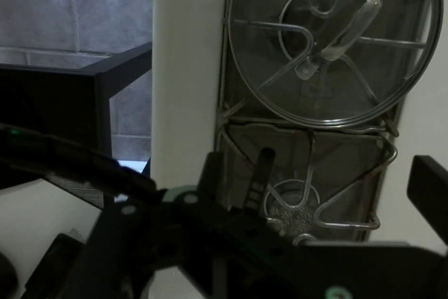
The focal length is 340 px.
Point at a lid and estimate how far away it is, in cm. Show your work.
Position in the image: (335, 19)
Edges: (230, 44), (436, 44)
Span in pixels = 436 - 230 = 206 px
Actual span: about 20.6 cm
Depth = focal length * actual span / span in pixels = 340 * 20.6 / 206 = 34.0 cm
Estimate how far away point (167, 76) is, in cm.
37.7
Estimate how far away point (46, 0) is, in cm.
114.1
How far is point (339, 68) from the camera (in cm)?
36.2
